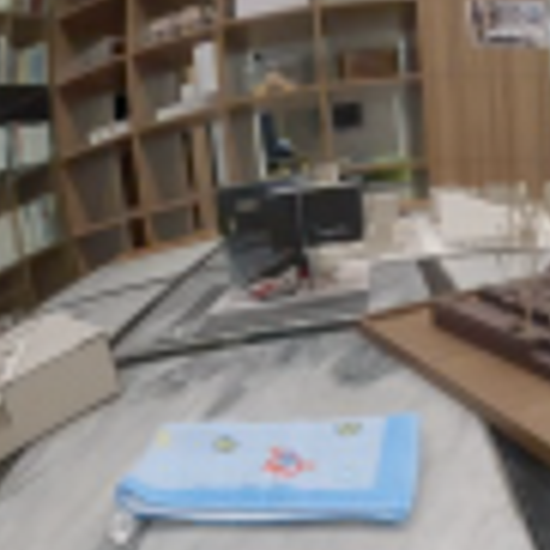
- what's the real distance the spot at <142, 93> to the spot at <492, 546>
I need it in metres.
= 3.13
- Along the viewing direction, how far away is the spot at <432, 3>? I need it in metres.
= 2.53
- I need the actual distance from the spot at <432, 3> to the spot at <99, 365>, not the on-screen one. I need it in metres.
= 2.65
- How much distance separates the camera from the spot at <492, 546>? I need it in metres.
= 0.28
